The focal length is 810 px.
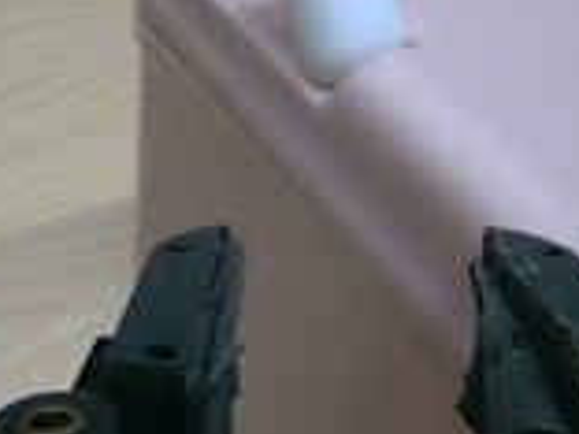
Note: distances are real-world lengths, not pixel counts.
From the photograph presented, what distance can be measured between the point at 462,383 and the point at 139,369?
0.063 m

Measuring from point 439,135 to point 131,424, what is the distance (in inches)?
3.15

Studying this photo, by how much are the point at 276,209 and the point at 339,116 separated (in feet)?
0.096

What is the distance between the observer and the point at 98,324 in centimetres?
28.1

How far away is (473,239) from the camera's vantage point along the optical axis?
0.405 feet

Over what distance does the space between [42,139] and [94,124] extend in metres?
0.025

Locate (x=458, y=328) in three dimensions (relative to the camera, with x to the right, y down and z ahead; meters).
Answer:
(0.024, 0.016, 0.116)

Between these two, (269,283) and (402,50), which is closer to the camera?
(402,50)

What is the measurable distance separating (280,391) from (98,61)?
26.0 cm

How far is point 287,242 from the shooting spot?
0.166m

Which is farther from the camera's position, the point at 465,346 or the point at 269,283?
the point at 269,283

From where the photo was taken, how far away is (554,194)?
11.6 centimetres

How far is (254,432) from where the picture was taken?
0.209 meters

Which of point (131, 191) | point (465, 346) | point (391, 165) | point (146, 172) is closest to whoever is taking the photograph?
point (465, 346)

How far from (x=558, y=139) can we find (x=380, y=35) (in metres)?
0.036

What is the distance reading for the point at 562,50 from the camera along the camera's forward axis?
163mm

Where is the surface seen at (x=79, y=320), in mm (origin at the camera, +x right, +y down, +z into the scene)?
(-74, 37, 281)

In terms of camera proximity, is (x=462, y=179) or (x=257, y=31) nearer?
(x=462, y=179)

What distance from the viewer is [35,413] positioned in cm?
7.1

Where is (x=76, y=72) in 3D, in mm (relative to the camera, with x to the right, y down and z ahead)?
(-103, -69, 392)

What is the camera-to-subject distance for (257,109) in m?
0.159

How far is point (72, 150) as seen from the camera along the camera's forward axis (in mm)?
348

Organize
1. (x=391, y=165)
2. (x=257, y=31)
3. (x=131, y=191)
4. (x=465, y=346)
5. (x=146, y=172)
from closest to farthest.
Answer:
(x=465, y=346) < (x=391, y=165) < (x=257, y=31) < (x=146, y=172) < (x=131, y=191)
